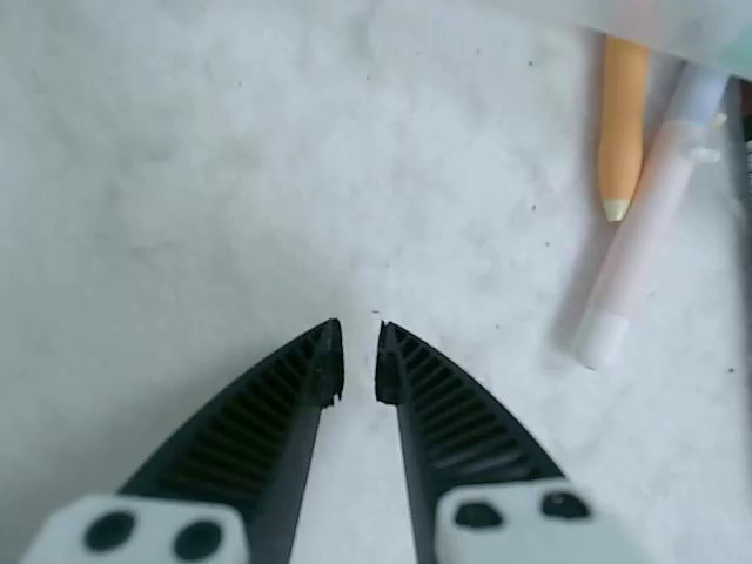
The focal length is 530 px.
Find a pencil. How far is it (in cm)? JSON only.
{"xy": [620, 112], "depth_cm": 18.3}
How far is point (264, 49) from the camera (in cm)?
16.6
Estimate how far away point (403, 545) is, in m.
0.17
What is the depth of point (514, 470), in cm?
8.6
